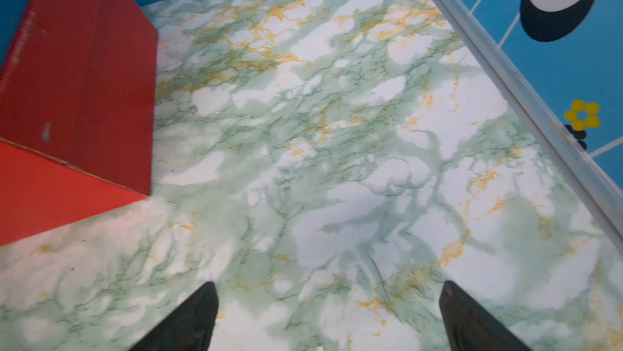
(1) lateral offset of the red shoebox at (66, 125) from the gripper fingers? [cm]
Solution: 18.3 cm left or so.
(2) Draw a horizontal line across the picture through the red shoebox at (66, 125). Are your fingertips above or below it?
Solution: The fingertips appear below the red shoebox at (66, 125) in the picture.
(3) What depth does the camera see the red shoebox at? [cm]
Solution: The red shoebox sits about 16.2 cm away.
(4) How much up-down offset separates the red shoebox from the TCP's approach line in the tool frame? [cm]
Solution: A correction of 3.8 cm up.
